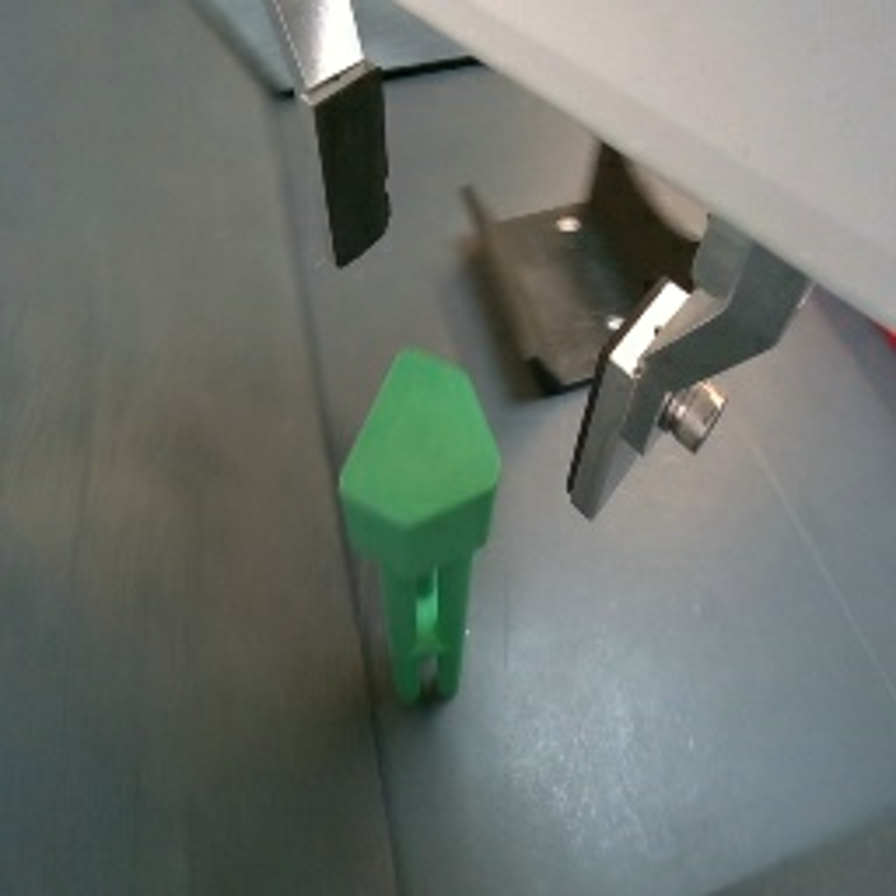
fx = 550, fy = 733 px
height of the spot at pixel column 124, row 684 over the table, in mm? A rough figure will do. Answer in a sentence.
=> Measured up from the table, the spot at pixel column 124, row 684 is at 83 millimetres.
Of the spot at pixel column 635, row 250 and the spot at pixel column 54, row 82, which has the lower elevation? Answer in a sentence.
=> The one that's lower is the spot at pixel column 635, row 250.
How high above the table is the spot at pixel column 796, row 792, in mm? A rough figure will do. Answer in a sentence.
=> Measured up from the table, the spot at pixel column 796, row 792 is at 0 millimetres.
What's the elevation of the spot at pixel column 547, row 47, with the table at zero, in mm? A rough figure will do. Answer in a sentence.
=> The spot at pixel column 547, row 47 is 226 millimetres above the table.
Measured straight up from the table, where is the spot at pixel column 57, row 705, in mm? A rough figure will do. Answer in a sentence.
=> The spot at pixel column 57, row 705 is 96 millimetres above the table.
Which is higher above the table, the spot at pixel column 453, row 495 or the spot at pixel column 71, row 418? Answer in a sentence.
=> Of the spot at pixel column 453, row 495 and the spot at pixel column 71, row 418, the spot at pixel column 453, row 495 is higher.
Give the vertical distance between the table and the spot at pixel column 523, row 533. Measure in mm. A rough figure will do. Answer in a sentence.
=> The spot at pixel column 523, row 533 is 0 millimetres above the table.
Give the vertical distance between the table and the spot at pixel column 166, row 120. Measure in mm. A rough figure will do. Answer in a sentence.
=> Relative to the table, the height of the spot at pixel column 166, row 120 is 69 millimetres.
